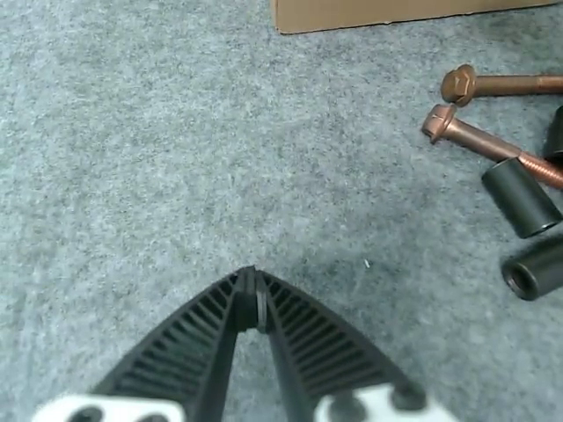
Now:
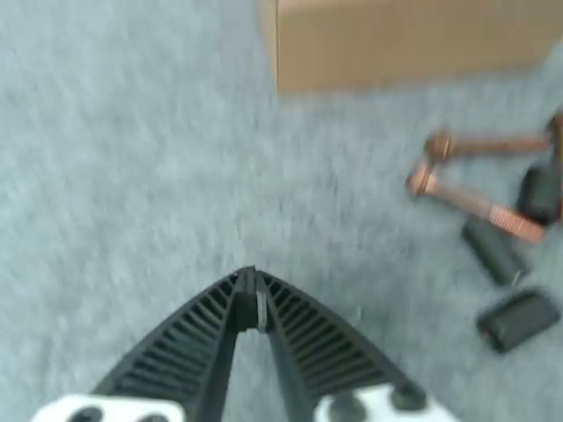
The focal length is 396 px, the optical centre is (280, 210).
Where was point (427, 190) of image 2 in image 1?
[445, 134]
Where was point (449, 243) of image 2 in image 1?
[468, 190]
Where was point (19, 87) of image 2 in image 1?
out of view
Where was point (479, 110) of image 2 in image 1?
[501, 49]
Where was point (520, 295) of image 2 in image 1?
[550, 244]
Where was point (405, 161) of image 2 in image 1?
[419, 103]
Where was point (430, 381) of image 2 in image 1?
[445, 336]
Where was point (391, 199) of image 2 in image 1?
[403, 143]
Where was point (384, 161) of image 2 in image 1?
[396, 103]
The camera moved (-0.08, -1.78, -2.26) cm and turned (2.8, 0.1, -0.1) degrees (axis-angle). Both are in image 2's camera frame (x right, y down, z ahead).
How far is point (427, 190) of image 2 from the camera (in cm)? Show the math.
In image 1: (445, 134)
Lens distortion: small
Corrected for the turn = (445, 134) rotated by (-2.8, -0.1, 0.1) degrees = (443, 154)
Parallax in y = 154 − 190 = -36 px
Pixels from centre = 154 − 210 = -56 px
Depth = (focal length × move down − pixels from centre × move ahead) / parallax = (396 × (-1.78) − (-56) × (-2.26)) / (-36) = (-704.88 − 126.56) / (-36) = -831.44 / (-36) = 23.1 cm
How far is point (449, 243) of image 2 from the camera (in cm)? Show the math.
In image 1: (468, 190)
Lens distortion: small
Corrected for the turn = (468, 190) rotated by (-2.8, -0.1, 0.1) degrees = (467, 210)
Parallax in y = 210 − 243 = -33 px
Pixels from centre = 210 − 210 = 0 px
Depth = (focal length × move down − pixels from centre × move ahead) / parallax = (396 × (-1.78) − 0 × (-2.26)) / (-33) = (-704.88 − 0) / (-33) = -704.88 / (-33) = 21.4 cm
